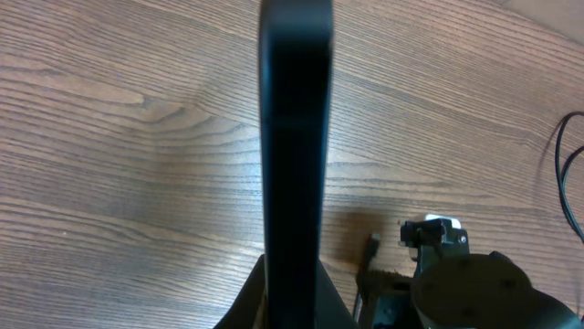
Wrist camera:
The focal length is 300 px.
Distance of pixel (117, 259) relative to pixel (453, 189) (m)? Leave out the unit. 0.392
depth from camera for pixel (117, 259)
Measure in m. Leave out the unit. 0.285
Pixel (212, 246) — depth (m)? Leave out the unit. 0.307
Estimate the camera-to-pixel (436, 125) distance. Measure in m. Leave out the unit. 0.373
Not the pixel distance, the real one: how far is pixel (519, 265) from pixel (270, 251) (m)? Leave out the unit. 0.486
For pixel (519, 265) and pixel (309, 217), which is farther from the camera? pixel (519, 265)
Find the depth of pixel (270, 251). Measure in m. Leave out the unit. 0.059
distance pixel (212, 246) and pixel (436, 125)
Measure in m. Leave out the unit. 0.304
